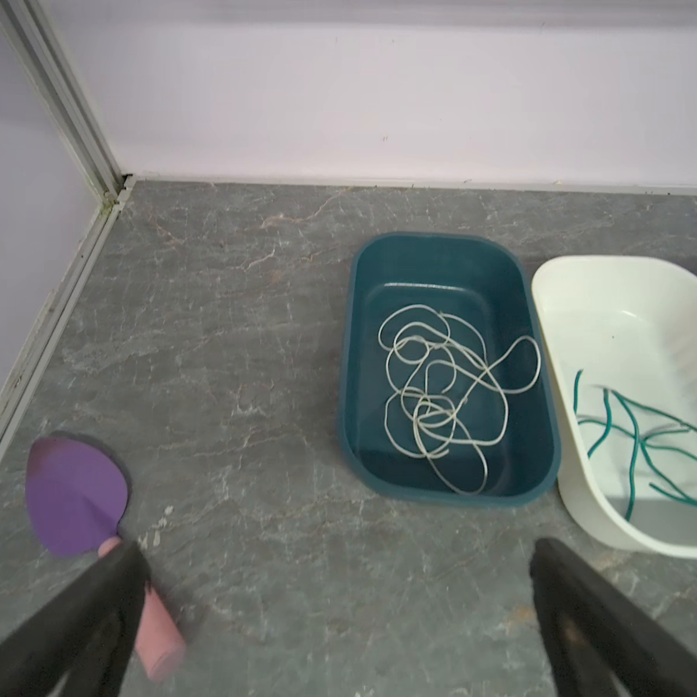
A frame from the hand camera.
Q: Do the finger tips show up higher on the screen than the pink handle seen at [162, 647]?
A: Yep.
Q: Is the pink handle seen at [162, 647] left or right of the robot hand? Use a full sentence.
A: For alignment with the pink handle seen at [162, 647], the direction of travel is left.
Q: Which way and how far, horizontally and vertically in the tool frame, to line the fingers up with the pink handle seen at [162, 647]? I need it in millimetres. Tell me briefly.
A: Move 107 mm left and 189 mm down.
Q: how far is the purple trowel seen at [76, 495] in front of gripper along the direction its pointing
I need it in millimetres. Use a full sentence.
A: The approach-axis offset between the TCP and the purple trowel seen at [76, 495] is 182 mm.
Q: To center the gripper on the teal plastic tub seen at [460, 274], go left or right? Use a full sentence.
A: Relative to my fingers, the teal plastic tub seen at [460, 274] is on my right.
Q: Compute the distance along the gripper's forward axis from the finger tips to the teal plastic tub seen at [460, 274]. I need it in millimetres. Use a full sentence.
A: In the pointing direction, the distance still to close between the jaws and the teal plastic tub seen at [460, 274] is 344 mm.
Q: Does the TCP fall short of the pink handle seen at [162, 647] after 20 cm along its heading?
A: Nope.
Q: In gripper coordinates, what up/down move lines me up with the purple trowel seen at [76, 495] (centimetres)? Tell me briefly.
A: Shift 16.7 cm down.
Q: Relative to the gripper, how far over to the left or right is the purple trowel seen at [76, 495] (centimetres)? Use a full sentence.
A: Centering the tool tip on the purple trowel seen at [76, 495] calls for a sideways translation of 21.0 cm left.
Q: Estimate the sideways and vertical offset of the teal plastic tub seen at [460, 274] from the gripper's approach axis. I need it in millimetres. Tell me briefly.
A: Move the gripper 144 mm right and 39 mm down.
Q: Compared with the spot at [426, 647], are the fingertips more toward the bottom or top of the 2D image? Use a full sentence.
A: The fingertips are closer to the top edge than the spot at [426, 647].
